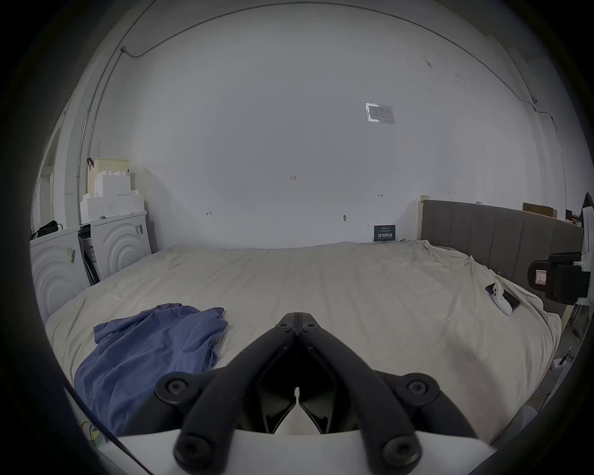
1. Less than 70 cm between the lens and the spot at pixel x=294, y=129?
no
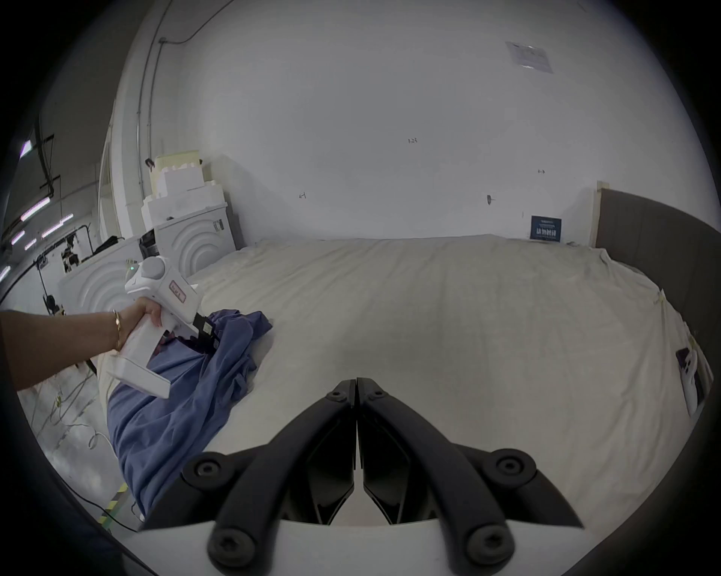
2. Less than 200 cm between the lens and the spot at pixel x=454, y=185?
yes
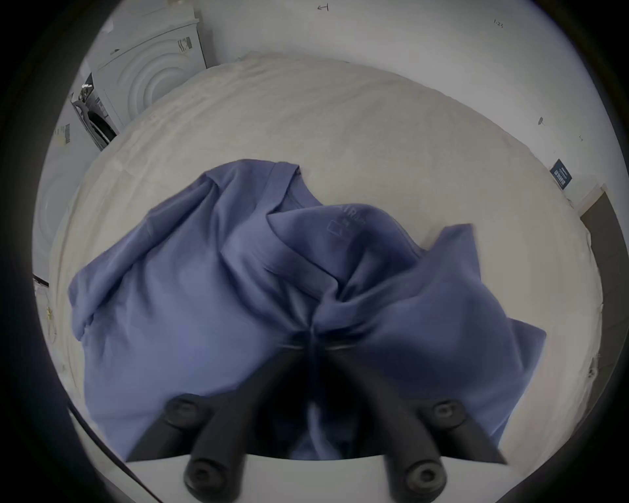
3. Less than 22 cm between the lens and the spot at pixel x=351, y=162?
yes
